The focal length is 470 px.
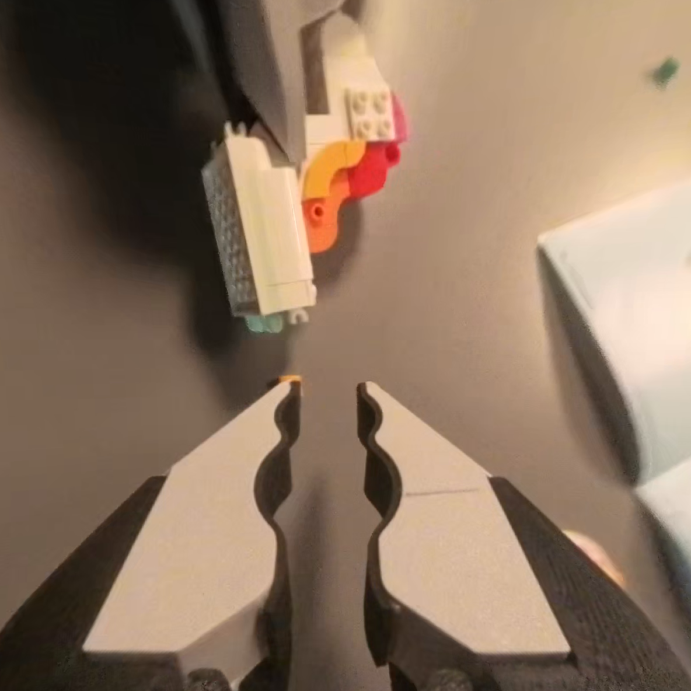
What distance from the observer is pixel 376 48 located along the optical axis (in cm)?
22.0

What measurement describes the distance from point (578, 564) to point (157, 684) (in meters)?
0.07

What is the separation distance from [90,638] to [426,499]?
0.195 ft

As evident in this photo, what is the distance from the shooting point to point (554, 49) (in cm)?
25.1

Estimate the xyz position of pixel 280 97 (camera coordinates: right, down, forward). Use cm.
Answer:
(-1.9, -6.7, 14.5)

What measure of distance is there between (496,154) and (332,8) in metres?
0.09

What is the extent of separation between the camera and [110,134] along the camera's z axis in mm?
178

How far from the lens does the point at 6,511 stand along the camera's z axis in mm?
142

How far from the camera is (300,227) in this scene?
0.15 metres

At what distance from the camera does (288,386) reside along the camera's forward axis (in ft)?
0.42

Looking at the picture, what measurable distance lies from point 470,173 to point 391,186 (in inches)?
1.54

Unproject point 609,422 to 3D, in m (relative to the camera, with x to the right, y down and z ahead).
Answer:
(0.123, 0.038, 0.220)

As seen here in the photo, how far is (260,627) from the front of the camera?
64 mm

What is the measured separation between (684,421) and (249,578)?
232mm

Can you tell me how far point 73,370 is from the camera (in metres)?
0.16

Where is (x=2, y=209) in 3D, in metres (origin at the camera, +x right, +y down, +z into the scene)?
(-0.113, -0.043, 0.162)

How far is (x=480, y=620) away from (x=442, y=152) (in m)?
0.20

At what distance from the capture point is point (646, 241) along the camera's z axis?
9.55 inches
